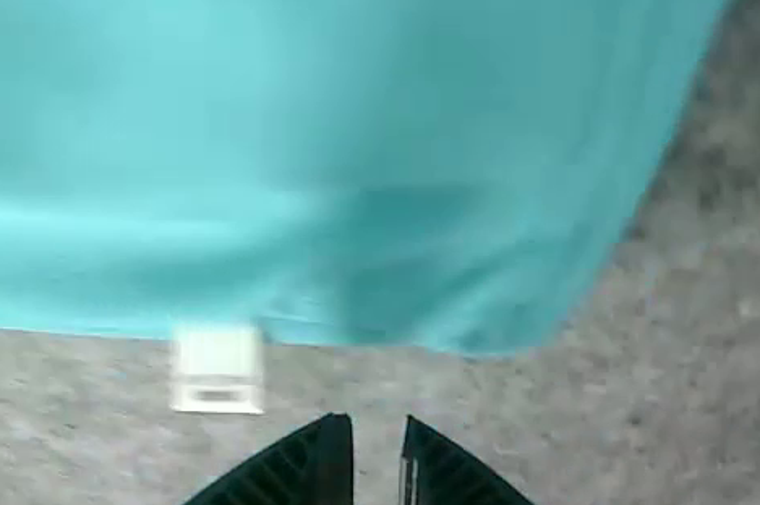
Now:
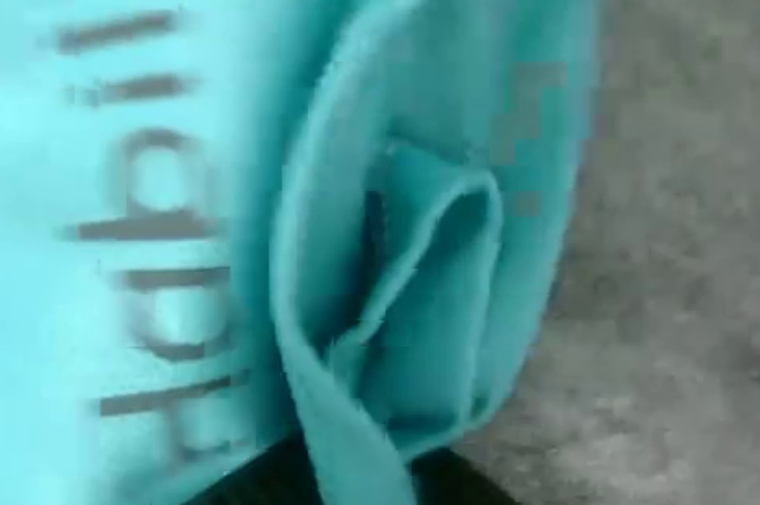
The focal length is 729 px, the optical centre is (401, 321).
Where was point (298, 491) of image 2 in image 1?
on the gripper
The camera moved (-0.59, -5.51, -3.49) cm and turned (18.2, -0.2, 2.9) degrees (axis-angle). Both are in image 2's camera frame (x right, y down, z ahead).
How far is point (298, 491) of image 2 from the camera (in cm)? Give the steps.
In image 1: it moves with the camera, so can't triangulate
Depth ≈ 11.0 cm
